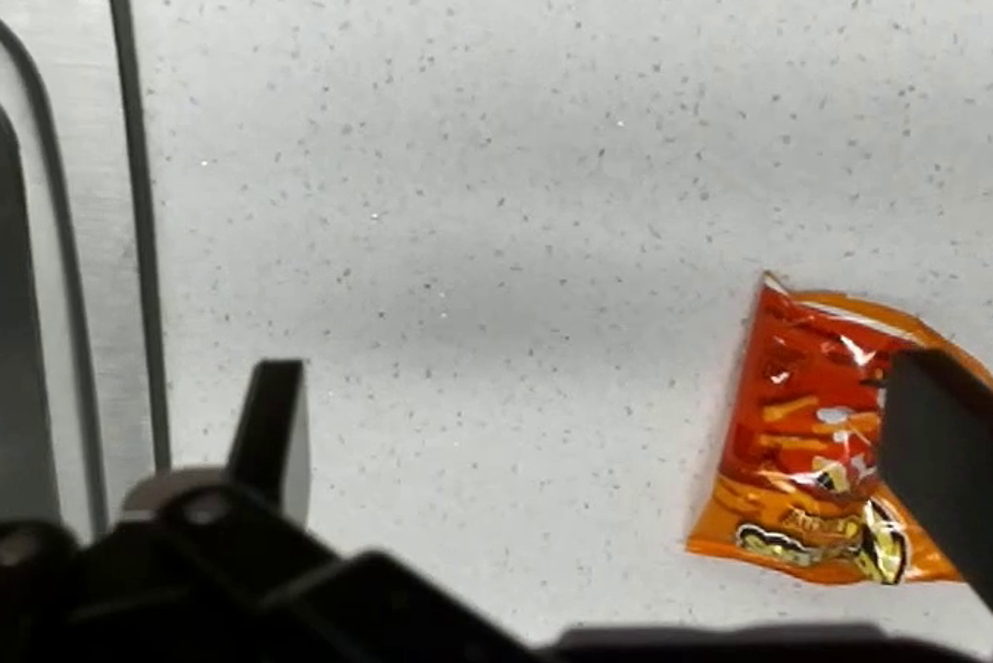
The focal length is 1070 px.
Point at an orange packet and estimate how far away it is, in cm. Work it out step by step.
Pixel: (804, 515)
Opposite edges: (816, 581), (889, 308)
Span in the image = sqrt((889 - 816)^2 + (581 - 308)^2) = 283 px
Actual span: about 10.5 cm
Depth = focal length * actual span / span in the image = 1070 * 10.5 / 283 = 39.7 cm
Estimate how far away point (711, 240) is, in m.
0.396
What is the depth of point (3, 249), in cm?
55.6
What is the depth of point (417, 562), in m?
0.458
